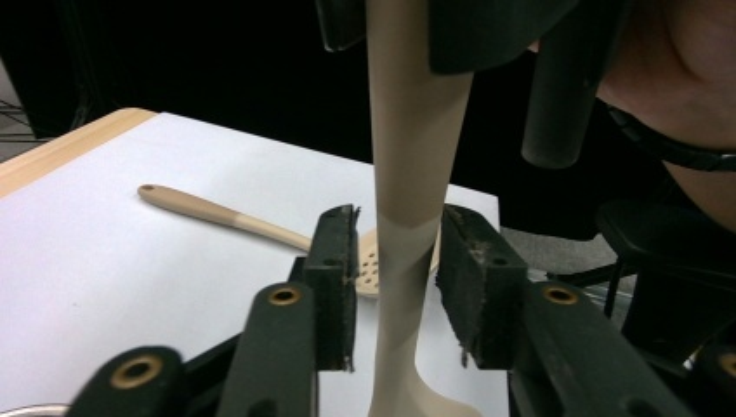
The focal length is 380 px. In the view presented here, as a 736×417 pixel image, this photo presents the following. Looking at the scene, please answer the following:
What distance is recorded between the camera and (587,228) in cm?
110.5

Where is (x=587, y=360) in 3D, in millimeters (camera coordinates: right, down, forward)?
(32, 22, 55)

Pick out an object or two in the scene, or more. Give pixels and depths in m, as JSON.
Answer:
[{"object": "handle", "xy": [408, 131], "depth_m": 0.070}, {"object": "beige slotted spoon", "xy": [252, 226], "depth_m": 0.380}]

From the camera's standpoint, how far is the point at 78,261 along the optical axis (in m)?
0.330

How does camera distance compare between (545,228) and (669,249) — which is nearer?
(669,249)

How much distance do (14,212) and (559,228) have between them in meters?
1.196

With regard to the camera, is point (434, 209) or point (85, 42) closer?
point (434, 209)

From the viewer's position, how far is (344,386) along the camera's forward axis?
28.1 centimetres

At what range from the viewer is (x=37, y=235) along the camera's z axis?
34.5cm

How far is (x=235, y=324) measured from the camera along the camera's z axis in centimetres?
30.6

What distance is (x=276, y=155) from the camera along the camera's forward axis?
518mm

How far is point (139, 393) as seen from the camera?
5.1 centimetres

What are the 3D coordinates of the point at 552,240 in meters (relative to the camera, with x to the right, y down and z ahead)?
(0.662, 0.113, 1.345)

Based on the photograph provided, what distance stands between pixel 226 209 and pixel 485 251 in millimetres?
352

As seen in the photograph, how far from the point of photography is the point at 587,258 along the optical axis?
4.273 ft

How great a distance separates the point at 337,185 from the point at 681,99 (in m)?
0.369

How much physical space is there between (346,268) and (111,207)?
0.407 m

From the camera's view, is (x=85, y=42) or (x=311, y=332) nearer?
(x=311, y=332)
